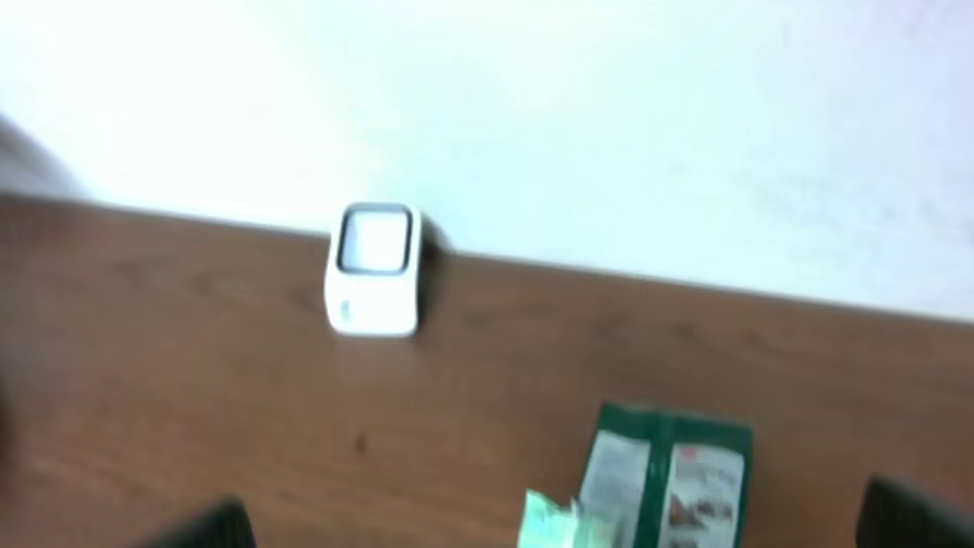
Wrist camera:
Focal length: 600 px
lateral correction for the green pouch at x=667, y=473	right
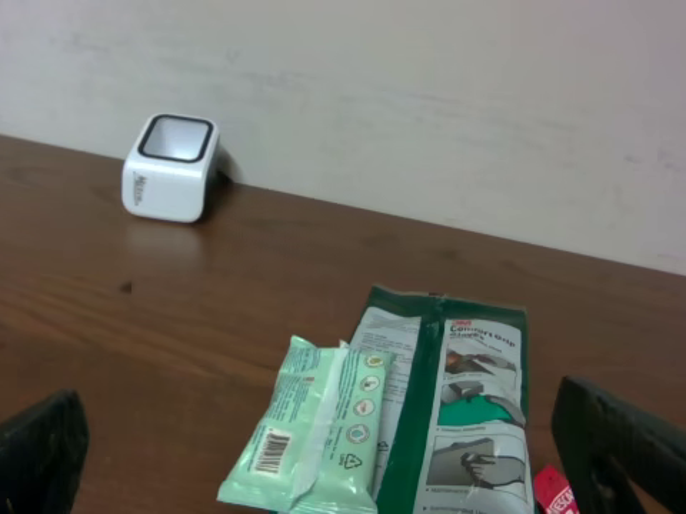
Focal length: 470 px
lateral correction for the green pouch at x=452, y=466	right
